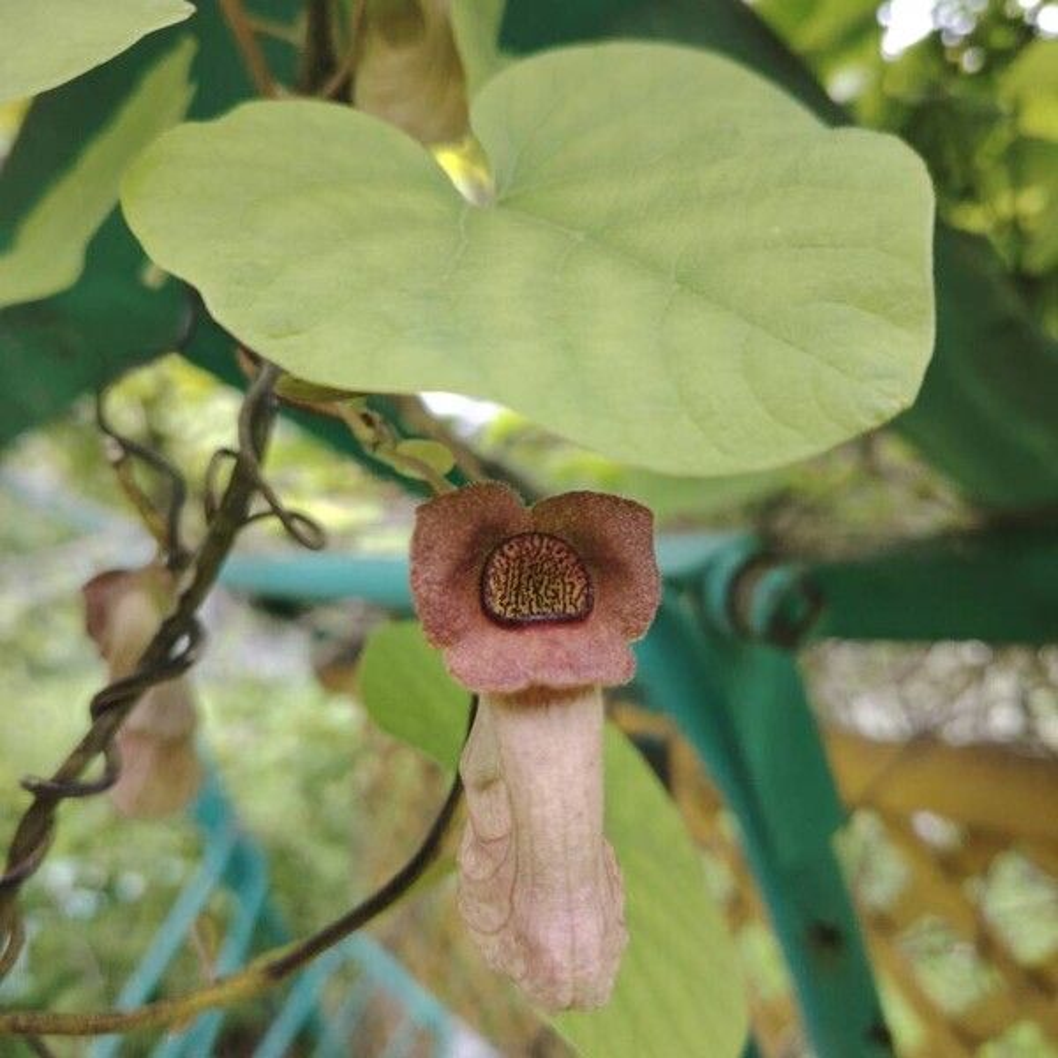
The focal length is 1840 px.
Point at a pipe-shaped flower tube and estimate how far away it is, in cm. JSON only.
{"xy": [538, 716], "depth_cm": 17.9}
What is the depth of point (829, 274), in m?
0.17
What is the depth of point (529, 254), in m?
0.18
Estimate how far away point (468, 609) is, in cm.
18.5
